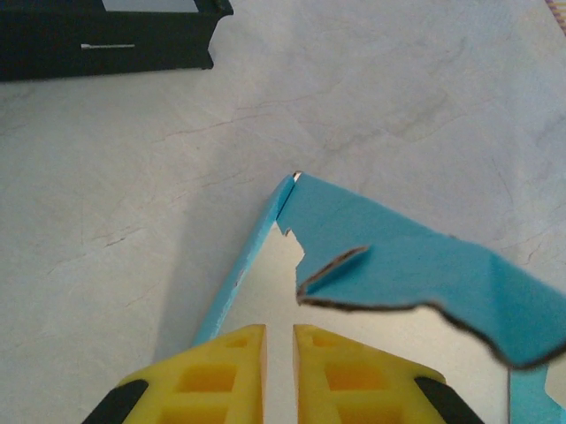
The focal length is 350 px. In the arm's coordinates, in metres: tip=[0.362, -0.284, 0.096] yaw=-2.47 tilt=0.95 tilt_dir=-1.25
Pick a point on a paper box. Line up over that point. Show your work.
Paper box: at (286, 264)
Spot straight below the gripper: (209, 353)
Gap right in the picture ~ 0.038 m
Gap up in the picture ~ 0.044 m
Picture right, in the arm's axes = (cos(yaw), sin(yaw)) = (cos(-2.47), sin(-2.47)) = (-0.783, -0.622)
Picture up, in the arm's axes = (-sin(yaw), cos(yaw)) = (0.622, -0.783)
Move = gap right * picture right + gap up * picture up = 0.038 * (-0.783, -0.622) + 0.044 * (0.622, -0.783) = (-0.002, -0.058) m
Target = tip + move = (0.362, -0.284) + (-0.002, -0.058) = (0.360, -0.342) m
Distance to move = sqrt((-0.002)**2 + (-0.058)**2) = 0.058 m
Lined up to begin with (within 0.02 m)? 0.058 >= 0.02, so no
